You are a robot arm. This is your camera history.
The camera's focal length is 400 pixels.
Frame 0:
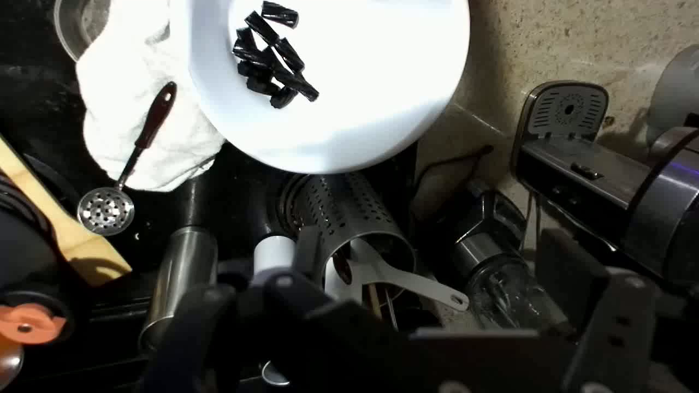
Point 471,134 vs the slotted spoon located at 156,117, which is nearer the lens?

slotted spoon located at 156,117

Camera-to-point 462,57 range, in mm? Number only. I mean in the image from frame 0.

433

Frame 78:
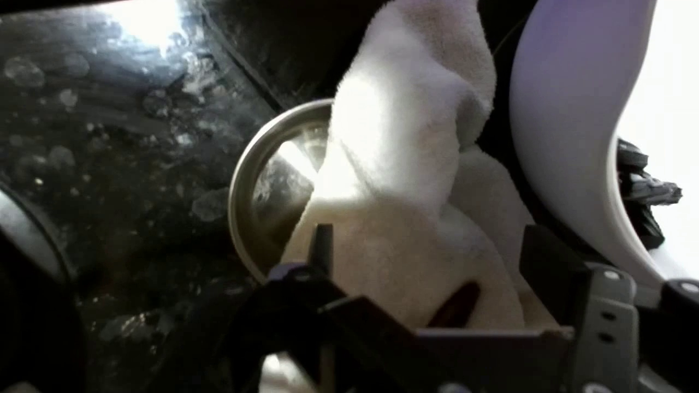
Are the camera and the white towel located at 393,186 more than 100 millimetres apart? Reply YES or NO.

YES

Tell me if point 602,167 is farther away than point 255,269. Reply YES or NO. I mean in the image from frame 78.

NO

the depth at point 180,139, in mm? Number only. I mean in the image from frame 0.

480

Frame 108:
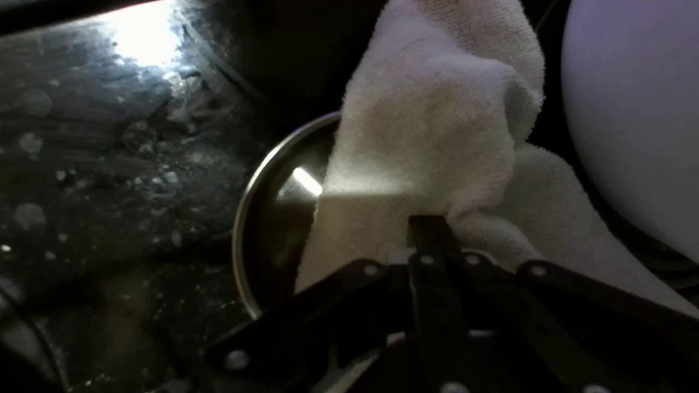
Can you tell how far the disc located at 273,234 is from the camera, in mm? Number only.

187

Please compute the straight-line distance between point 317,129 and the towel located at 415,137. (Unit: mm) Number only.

47

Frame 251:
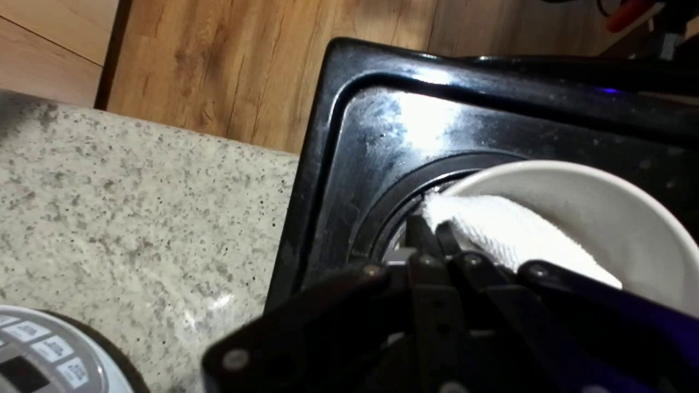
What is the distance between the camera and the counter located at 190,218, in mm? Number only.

333

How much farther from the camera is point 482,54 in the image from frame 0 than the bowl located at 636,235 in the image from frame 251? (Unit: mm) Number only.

476

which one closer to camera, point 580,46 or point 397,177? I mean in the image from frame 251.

point 397,177

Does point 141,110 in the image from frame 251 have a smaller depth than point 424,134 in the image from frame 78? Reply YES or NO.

NO

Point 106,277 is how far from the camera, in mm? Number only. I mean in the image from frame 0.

597

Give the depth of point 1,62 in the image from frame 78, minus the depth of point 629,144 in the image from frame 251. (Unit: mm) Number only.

-83

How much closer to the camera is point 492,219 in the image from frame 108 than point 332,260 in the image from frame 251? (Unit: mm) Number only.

126

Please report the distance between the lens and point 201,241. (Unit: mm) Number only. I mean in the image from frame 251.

332

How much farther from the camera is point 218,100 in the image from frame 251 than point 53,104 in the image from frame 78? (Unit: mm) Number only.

1078

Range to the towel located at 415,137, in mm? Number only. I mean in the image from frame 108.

157

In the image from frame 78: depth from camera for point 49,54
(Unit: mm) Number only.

192

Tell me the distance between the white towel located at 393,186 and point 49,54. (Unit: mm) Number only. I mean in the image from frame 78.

176

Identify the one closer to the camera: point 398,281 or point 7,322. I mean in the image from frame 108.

point 398,281

